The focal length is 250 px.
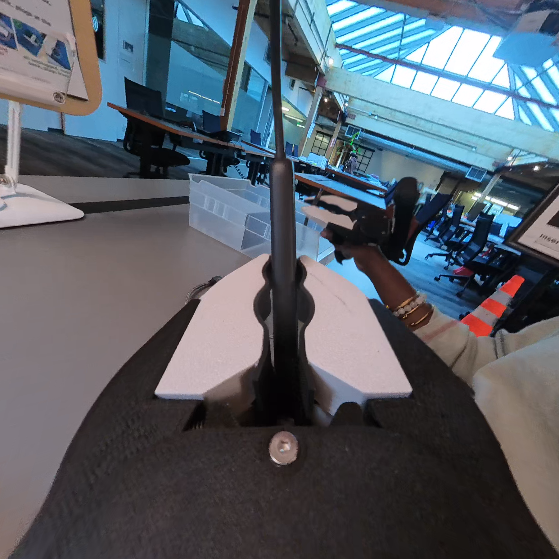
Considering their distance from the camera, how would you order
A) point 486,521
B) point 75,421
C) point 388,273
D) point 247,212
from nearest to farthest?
1. point 486,521
2. point 75,421
3. point 388,273
4. point 247,212

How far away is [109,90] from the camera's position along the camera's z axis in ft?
13.858

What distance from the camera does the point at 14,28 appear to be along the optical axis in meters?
0.297

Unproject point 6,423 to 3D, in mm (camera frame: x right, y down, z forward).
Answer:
(-165, 87, 158)

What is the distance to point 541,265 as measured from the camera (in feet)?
6.833

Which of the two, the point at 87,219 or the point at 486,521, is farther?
the point at 87,219

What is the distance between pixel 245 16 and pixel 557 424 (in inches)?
212.41

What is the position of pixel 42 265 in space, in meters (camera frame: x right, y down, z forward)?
(-0.264, -0.016, 0.287)

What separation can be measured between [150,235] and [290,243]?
1.315ft

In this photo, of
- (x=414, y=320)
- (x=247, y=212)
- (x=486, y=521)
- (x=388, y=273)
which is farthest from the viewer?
(x=247, y=212)

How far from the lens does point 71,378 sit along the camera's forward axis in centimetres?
19.2

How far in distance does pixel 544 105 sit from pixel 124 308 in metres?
7.476

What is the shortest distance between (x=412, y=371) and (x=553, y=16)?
4.137m

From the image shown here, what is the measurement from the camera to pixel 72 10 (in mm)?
342

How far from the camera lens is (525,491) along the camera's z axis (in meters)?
0.168

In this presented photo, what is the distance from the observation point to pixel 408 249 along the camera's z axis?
5.948 feet

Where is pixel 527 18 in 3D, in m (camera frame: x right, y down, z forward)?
(2.412, -2.539, 2.311)

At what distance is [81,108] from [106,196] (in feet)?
0.581

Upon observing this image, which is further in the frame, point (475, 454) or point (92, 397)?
point (92, 397)

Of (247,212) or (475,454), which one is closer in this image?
(475,454)

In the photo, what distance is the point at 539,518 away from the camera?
0.514 feet

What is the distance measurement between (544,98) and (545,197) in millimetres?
6500

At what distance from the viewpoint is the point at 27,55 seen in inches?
12.28
